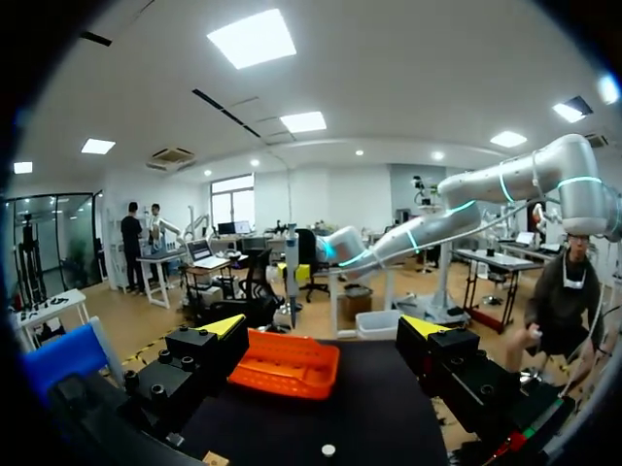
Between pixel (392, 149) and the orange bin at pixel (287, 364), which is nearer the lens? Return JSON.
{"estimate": "orange bin at pixel (287, 364)"}
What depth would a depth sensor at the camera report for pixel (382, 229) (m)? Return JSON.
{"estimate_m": 5.08}
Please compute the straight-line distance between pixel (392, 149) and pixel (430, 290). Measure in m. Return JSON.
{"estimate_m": 2.86}
